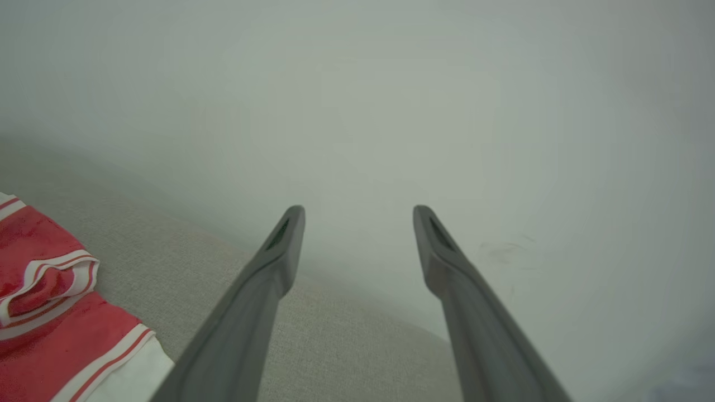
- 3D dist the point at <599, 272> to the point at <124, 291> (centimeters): 75.7
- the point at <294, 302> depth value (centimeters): 35.4
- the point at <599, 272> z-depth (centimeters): 51.4
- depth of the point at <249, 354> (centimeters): 6.2
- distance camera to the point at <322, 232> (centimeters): 55.6
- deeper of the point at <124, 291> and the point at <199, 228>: point at <199, 228>
